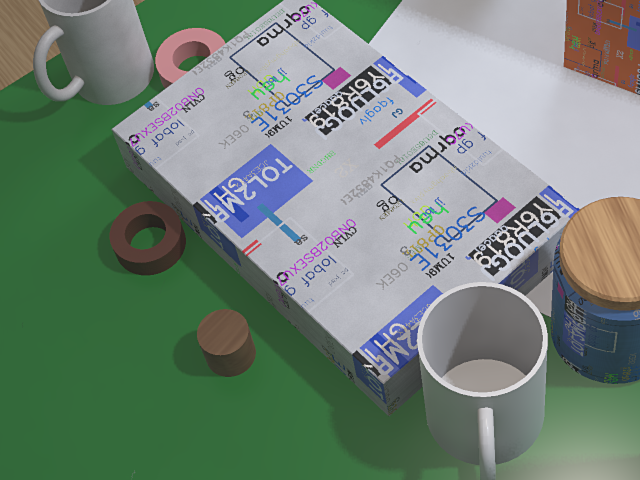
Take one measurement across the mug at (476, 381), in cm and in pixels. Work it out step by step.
Actual span ≈ 7.8 cm
Edges: (422, 381), (545, 381)
Span in the image = 545 − 422 = 123 px
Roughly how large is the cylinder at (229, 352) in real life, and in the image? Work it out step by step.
Actual span ≈ 4.9 cm
Edges: (216, 311), (237, 375)
Span in the image = √((237 − 216)² + (375 − 311)²) = 67 px
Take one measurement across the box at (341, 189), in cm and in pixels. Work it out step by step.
Actual span ≈ 20.0 cm
Edges: (251, 285), (432, 94)
Span in the image = √((432 − 251)² + (285 − 94)²) = 263 px
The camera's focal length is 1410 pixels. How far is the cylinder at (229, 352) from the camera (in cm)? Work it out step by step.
Depth = focal length × actual span / span in the image = 1410 × 4.9 / 67 = 103.1 cm
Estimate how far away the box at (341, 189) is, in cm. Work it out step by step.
Depth = focal length × actual span / span in the image = 1410 × 20.0 / 263 = 107.2 cm
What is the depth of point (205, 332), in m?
1.00
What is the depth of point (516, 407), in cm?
89.7
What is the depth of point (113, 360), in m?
1.04
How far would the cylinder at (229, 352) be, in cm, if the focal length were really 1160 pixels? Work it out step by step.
Depth = focal length × actual span / span in the image = 1160 × 4.9 / 67 = 84.8 cm
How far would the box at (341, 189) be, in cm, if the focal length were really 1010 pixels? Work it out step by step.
Depth = focal length × actual span / span in the image = 1010 × 20.0 / 263 = 76.8 cm
